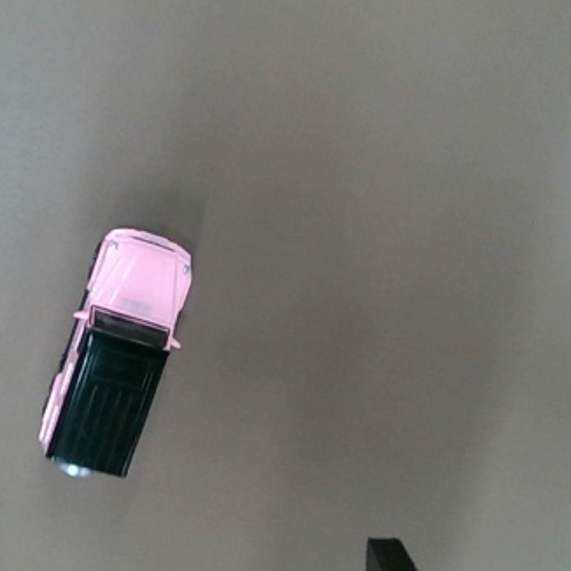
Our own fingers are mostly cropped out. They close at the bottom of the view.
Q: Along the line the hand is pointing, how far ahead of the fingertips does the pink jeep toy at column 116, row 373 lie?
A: ~17.8 centimeters
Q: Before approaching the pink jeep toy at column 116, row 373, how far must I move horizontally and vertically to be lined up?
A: 3.7 centimeters to the left / 0.6 centimeters up
